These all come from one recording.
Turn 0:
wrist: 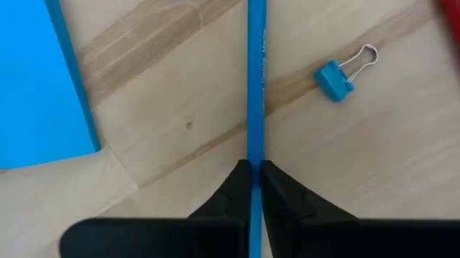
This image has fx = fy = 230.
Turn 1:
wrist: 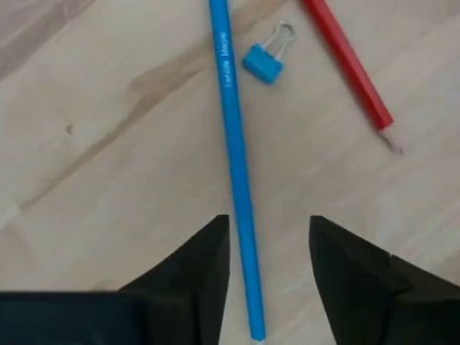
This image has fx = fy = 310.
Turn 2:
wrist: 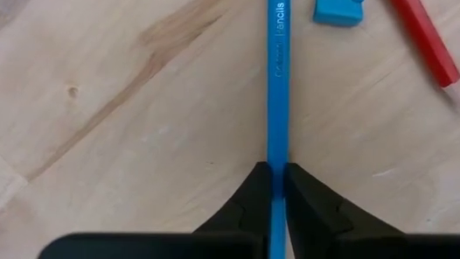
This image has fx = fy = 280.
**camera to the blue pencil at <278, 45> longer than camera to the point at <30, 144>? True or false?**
False.

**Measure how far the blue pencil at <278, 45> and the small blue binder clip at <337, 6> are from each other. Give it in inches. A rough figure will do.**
Approx. 1 in.

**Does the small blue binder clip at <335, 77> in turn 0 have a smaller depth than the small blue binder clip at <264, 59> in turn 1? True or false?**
True.

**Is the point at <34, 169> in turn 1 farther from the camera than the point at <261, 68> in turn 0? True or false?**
True.

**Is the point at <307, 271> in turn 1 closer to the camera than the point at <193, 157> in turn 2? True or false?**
False.

